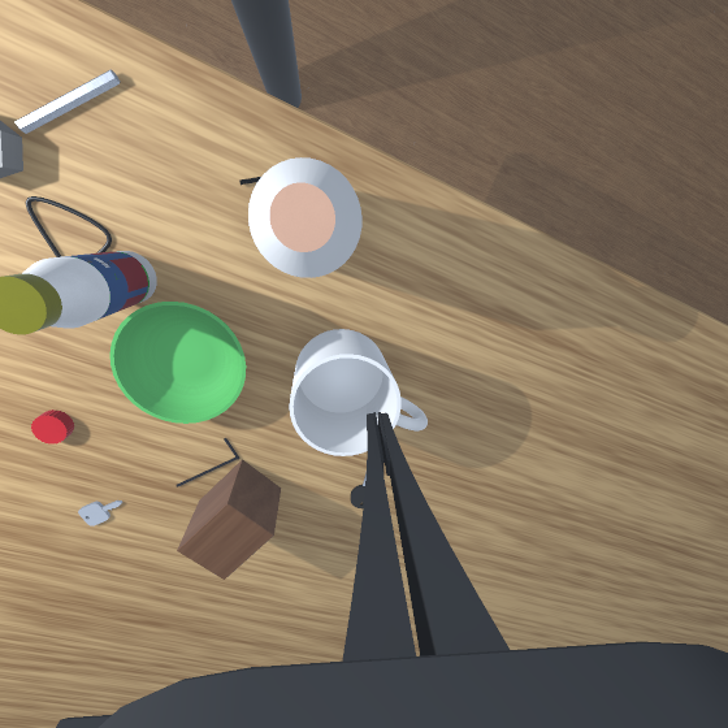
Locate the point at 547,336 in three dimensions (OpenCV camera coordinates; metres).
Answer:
(0.178, -0.027, 0.374)

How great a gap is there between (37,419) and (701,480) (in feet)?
2.283

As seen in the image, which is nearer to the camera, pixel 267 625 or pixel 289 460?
pixel 289 460

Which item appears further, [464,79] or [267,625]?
[464,79]

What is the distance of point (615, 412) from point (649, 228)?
124.8cm

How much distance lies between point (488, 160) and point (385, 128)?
12.97 inches

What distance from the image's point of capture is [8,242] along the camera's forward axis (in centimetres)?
30.0

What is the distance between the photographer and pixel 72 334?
1.073 feet

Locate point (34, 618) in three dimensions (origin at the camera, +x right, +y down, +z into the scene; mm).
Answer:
(-355, 274, 418)

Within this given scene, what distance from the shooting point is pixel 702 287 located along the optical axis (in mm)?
1405

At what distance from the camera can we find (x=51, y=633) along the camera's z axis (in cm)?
42.7

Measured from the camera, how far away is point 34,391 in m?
0.339

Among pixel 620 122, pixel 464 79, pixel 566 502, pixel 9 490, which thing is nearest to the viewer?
pixel 9 490

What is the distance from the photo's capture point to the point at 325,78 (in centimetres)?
107.5

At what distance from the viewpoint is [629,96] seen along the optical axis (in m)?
1.173

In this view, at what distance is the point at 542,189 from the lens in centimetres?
123.3

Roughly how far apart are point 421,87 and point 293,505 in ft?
3.916
